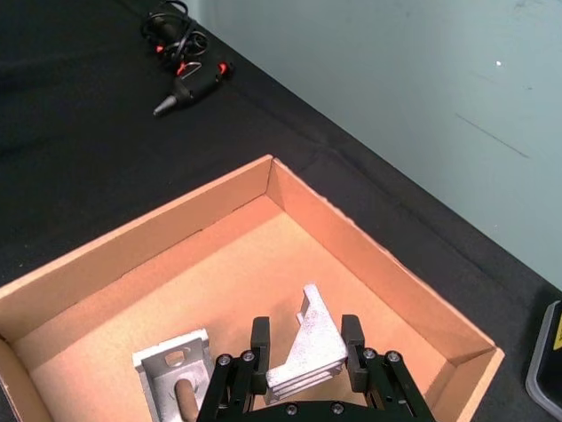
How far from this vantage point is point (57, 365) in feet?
0.614

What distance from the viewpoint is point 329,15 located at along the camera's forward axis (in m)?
0.645

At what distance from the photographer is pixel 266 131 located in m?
0.355

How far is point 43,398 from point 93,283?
6.2 centimetres

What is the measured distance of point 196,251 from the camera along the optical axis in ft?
0.814

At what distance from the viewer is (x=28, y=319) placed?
0.189 m

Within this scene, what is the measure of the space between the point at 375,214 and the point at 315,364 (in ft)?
0.624

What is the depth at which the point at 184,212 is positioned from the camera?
9.22 inches

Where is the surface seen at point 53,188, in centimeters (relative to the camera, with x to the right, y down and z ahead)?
(-17.3, -1.7, 26.3)

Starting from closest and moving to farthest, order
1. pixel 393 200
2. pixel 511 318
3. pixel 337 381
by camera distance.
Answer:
pixel 337 381 → pixel 511 318 → pixel 393 200

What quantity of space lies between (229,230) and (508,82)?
459 millimetres

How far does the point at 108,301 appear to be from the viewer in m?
0.214

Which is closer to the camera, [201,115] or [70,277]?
[70,277]

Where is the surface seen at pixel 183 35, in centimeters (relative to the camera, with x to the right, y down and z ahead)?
(-10.4, -18.6, 37.0)

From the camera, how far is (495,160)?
54.1 centimetres

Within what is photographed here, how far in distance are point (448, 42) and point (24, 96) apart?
54.5cm

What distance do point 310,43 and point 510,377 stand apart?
0.660 metres

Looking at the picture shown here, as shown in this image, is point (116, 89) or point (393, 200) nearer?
point (393, 200)

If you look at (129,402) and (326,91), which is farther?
(326,91)

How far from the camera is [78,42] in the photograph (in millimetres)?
398

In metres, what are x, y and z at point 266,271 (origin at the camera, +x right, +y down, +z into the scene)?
(-0.010, 0.043, 0.249)

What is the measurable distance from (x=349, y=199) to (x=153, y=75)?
25.5cm

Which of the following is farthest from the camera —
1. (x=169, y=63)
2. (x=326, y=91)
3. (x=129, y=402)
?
(x=326, y=91)
